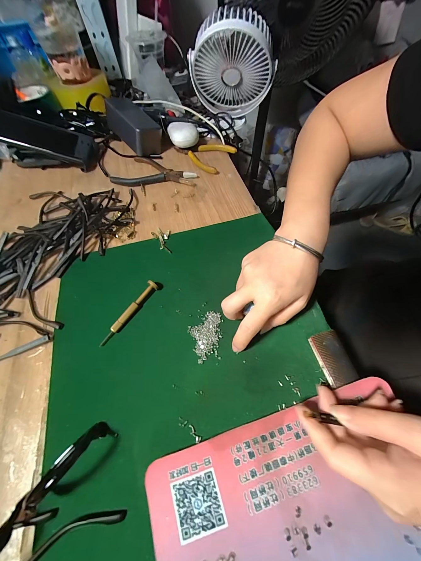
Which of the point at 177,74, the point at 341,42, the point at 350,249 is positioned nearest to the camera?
the point at 177,74

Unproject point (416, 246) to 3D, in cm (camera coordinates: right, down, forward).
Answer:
(111.8, -18.7, 118.3)

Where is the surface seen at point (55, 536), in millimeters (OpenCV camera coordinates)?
(-125, 207, 176)

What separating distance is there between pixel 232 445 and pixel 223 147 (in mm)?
472

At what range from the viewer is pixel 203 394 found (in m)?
0.225

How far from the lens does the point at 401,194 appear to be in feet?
3.597

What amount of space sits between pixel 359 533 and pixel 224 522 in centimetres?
10.4

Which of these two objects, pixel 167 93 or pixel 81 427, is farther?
pixel 167 93

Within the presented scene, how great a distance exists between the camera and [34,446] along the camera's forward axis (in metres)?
0.211

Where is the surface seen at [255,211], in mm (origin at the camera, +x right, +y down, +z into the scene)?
(73, -112, 352)

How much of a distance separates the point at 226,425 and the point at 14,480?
0.650ft

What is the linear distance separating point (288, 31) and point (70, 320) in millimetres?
949

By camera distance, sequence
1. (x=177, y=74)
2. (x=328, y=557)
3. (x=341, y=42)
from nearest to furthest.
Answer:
(x=328, y=557) < (x=177, y=74) < (x=341, y=42)

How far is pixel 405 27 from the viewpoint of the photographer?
1.013 m

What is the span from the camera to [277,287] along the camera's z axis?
0.687 ft

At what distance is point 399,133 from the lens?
0.207 meters

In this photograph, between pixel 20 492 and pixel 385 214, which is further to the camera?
pixel 385 214

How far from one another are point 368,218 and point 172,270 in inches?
58.75

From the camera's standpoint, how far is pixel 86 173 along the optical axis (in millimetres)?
422

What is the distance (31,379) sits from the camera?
0.793ft

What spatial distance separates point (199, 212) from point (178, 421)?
11.34 inches

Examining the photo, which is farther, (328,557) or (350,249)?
(350,249)

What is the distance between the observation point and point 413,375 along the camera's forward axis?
0.840 feet
